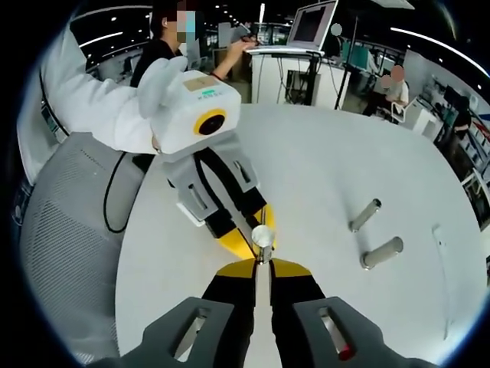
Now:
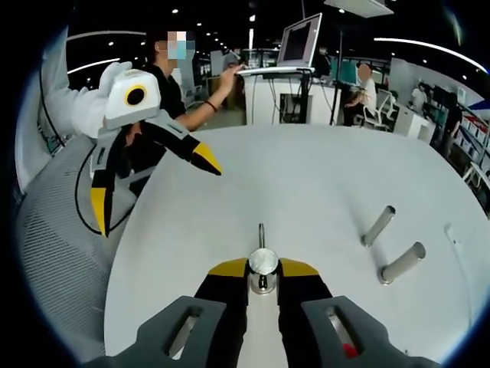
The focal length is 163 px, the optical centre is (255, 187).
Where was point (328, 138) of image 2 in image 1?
[331, 124]
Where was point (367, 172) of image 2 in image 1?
[364, 163]
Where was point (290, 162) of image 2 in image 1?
[292, 145]
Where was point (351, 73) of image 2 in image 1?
[363, 57]
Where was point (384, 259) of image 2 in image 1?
[368, 245]
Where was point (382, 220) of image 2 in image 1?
[369, 210]
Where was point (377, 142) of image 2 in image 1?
[379, 133]
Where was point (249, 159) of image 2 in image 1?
[253, 139]
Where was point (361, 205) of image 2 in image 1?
[353, 194]
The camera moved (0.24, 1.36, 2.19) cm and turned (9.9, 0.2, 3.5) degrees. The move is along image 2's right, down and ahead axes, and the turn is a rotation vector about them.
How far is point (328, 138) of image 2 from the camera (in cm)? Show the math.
Same point in image 1: (331, 124)
Lens distortion: too large to triangulate
Depth ≈ 38.1 cm
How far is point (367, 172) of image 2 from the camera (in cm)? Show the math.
Same point in image 1: (364, 163)
Lens distortion: too large to triangulate
Depth ≈ 27.1 cm
